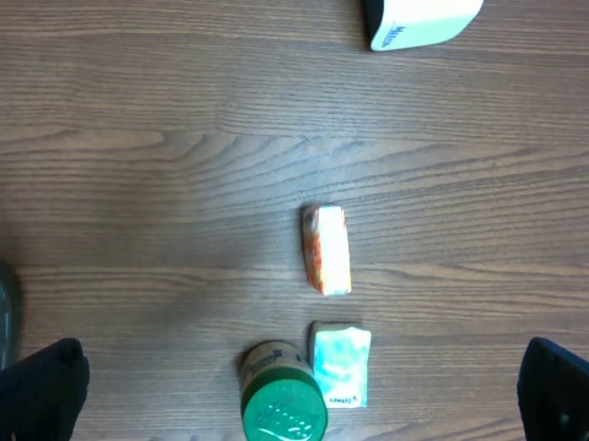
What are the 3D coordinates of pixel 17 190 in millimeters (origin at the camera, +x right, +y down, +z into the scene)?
(-242, -26, 338)

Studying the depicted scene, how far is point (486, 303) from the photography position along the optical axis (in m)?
0.413

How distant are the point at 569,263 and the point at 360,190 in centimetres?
24.2

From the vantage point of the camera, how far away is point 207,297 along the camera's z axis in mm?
369

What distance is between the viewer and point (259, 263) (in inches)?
14.74

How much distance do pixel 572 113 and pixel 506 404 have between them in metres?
0.312

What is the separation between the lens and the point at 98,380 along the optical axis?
0.356 meters

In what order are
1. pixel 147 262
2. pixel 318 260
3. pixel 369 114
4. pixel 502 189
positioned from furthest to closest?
pixel 502 189 → pixel 369 114 → pixel 147 262 → pixel 318 260

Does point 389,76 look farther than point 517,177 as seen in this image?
No

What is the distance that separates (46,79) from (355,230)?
31.0cm

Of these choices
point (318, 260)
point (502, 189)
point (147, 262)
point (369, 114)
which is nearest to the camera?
point (318, 260)

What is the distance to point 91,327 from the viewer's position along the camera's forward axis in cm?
35.3

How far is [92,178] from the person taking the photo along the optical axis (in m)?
0.348

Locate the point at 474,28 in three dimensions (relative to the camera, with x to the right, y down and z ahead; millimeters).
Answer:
(177, -190, 397)

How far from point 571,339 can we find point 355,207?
278 mm

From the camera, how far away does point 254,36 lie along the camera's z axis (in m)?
0.364

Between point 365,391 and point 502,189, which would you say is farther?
point 502,189

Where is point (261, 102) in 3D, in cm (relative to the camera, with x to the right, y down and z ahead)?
(-3.0, -10.9, 36.8)

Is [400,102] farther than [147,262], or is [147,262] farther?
[400,102]

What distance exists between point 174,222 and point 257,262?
8.4 centimetres

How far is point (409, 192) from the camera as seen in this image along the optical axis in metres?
0.394

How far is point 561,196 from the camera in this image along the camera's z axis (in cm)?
42.0

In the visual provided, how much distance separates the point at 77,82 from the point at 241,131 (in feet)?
0.488
